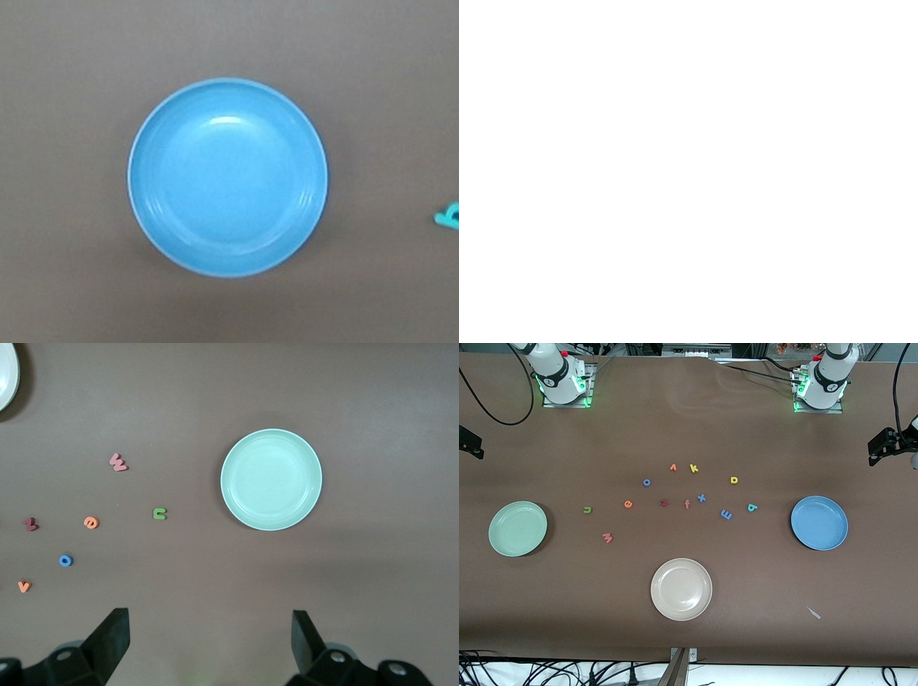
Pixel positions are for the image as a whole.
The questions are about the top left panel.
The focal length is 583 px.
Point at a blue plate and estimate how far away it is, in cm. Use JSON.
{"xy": [227, 174], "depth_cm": 59.5}
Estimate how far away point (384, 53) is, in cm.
58.7
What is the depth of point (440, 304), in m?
0.605
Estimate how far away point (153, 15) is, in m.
0.590
